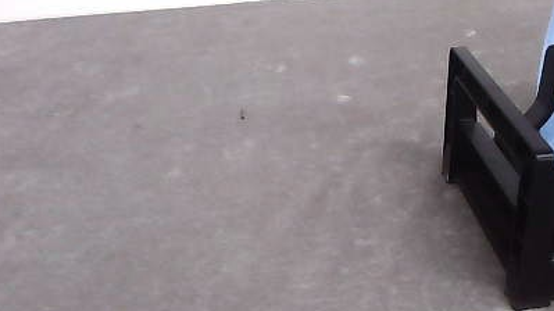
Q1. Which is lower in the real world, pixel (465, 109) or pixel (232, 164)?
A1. pixel (232, 164)

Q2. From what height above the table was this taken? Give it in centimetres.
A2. 20.4 centimetres

